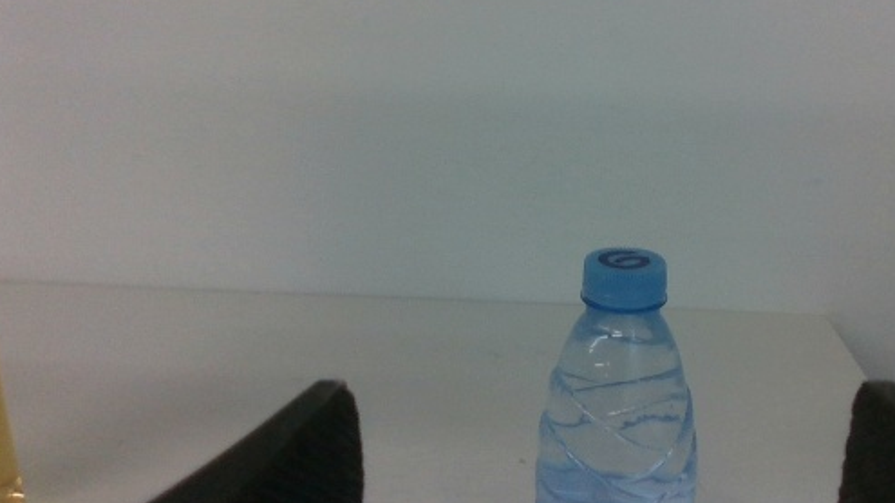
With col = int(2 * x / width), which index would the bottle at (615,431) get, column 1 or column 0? column 1
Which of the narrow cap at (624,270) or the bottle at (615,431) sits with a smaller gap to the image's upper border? the narrow cap
